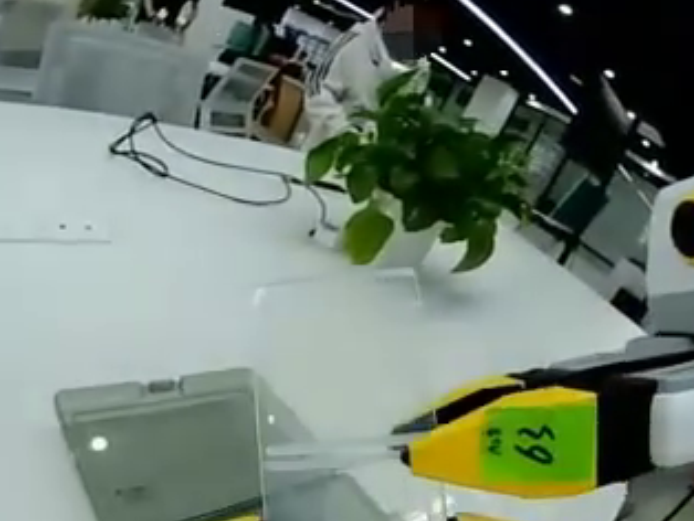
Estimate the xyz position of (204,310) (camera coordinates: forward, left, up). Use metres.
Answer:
(0.454, 0.144, -0.048)

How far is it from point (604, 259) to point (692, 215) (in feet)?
18.323

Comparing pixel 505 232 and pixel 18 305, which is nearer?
pixel 18 305

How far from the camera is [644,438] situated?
9.5 cm

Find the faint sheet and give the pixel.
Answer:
[337, 319]

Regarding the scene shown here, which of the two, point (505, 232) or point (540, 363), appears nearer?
point (540, 363)

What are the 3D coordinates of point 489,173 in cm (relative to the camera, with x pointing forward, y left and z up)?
(64.5, -20.4, 12.9)

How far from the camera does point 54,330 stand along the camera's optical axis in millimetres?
330

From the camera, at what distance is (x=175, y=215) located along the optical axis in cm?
62.5

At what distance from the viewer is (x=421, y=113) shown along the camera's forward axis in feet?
2.247

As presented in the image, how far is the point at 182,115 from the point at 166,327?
885 mm

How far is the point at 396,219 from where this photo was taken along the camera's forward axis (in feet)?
2.221

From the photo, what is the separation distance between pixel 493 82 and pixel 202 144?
5.168 metres

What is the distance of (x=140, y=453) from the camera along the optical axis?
0.245m

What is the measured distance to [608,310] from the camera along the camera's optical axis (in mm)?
1439

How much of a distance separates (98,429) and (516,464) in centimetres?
24.9

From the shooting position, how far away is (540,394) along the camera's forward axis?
0.354ft

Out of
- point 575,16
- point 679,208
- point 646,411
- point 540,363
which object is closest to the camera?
point 646,411
